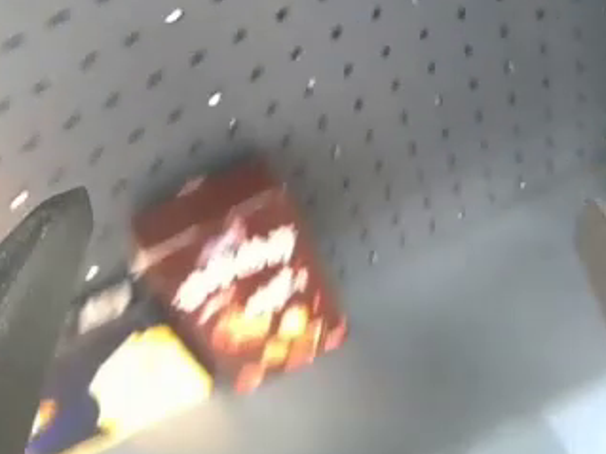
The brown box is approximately 0.094 m in width.
